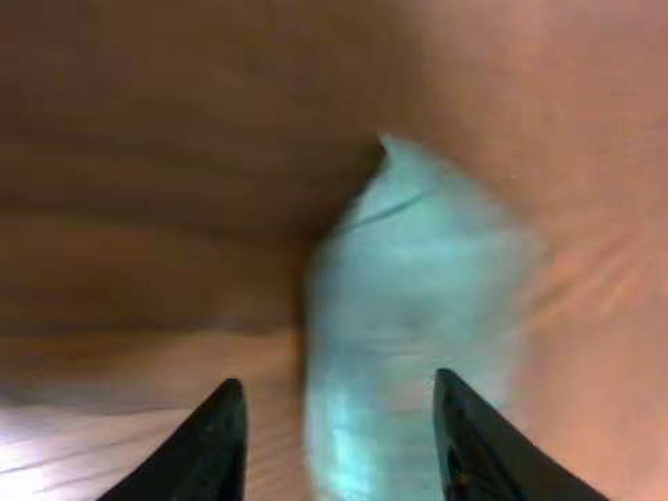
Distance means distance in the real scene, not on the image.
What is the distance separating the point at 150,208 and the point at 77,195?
0.054 feet

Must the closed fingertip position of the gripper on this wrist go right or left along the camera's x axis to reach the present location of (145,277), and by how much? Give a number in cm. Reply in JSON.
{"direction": "left", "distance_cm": 4.6}

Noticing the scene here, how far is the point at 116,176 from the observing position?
0.105m

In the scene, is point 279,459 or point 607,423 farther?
point 607,423

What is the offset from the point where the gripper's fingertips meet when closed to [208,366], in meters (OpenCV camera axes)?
(-0.034, -0.002, 0.032)

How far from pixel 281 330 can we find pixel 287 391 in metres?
0.021

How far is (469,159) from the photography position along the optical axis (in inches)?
7.41

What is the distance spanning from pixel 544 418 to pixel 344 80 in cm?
23.7

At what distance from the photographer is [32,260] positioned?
97mm

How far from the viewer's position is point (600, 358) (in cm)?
31.6

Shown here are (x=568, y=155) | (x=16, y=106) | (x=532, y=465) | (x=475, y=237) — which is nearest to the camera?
(x=532, y=465)

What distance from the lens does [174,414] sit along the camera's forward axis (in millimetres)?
123

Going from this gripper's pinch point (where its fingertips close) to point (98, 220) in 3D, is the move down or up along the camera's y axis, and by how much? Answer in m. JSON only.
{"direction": "up", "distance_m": 0.041}

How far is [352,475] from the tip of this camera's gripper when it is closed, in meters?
0.093

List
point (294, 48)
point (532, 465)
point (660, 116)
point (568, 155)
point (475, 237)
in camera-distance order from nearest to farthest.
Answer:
point (532, 465), point (294, 48), point (475, 237), point (568, 155), point (660, 116)

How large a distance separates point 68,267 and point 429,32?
140 millimetres

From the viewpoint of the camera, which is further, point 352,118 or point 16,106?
point 352,118

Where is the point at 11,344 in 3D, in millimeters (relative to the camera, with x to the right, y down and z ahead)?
(-70, 21, 97)

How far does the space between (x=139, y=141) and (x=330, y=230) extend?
64mm

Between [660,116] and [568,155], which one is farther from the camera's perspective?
[660,116]

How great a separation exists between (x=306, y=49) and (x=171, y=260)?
0.238 ft

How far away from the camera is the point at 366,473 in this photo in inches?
6.94

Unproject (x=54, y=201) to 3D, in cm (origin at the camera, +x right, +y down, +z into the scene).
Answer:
(-6.2, -1.1, 9.8)

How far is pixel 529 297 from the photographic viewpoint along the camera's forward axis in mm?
237

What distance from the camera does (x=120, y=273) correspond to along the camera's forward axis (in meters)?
0.109

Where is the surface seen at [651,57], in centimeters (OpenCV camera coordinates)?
(21.0, -12.7, 29.6)

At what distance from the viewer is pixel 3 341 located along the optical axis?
0.096m
